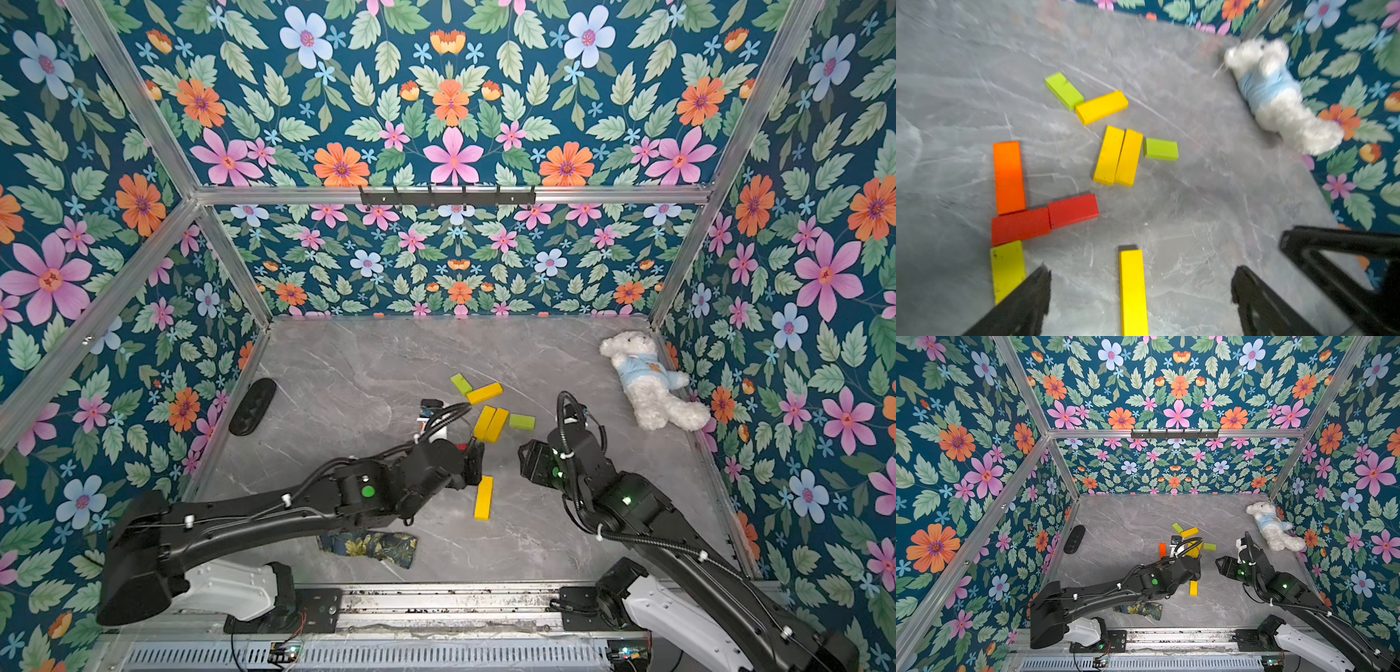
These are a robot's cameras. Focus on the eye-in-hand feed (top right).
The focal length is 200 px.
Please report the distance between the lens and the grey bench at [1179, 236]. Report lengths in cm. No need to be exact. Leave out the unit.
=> 31
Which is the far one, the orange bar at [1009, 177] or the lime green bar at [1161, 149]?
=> lime green bar
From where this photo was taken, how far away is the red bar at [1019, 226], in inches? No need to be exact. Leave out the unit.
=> 9
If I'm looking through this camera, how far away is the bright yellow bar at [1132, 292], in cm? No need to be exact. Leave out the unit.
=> 25
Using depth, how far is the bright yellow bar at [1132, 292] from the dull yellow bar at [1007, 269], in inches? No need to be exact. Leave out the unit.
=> 6
